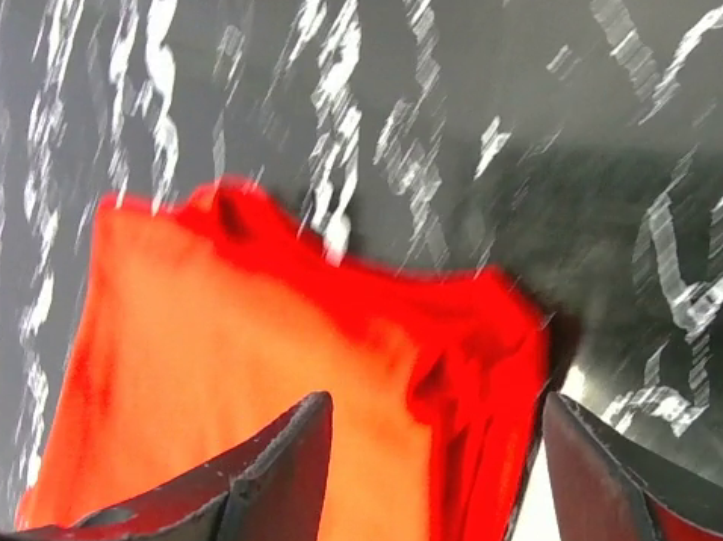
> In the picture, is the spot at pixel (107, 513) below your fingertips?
yes
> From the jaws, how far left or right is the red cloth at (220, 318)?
9.3 cm left
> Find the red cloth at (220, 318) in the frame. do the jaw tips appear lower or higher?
lower
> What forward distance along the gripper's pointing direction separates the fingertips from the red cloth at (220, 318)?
8.4 cm
